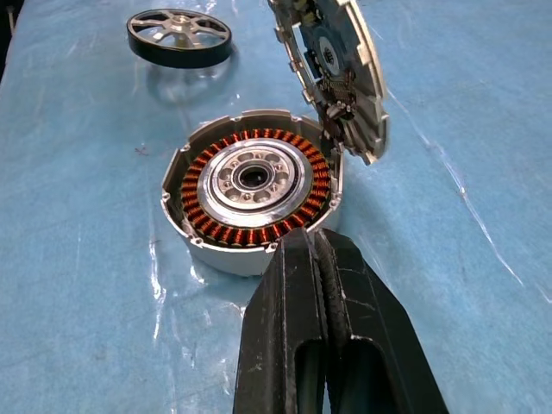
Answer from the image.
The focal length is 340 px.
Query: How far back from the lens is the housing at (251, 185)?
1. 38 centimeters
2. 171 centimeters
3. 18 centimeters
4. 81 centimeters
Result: 3
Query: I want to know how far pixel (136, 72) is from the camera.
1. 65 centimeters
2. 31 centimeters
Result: 2
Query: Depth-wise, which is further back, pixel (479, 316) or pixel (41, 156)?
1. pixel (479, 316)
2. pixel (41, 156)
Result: 2
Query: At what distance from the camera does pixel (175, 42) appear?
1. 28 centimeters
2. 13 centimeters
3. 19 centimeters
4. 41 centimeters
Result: 1
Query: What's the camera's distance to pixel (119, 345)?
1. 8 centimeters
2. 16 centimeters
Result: 2
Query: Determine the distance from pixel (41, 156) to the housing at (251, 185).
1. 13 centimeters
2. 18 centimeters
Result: 2
